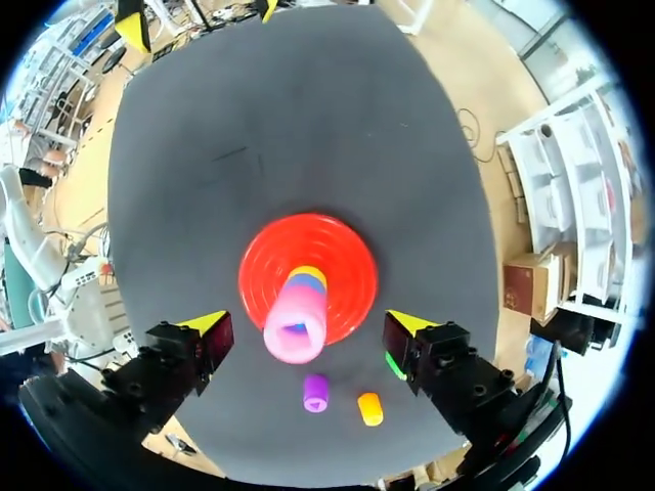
<question>Tell me how far into the scene the point at (429,135) sits, measured from the camera. Use centimetres. Number only.</question>
<answer>27.6</answer>
<question>Check: the point at (475,136) nearer than 200 cm to camera? (yes/no)</question>
<answer>Yes.</answer>
<question>21 cm — is the point at (197,257) closer than that to the camera? (yes/no)</question>
<answer>No.</answer>
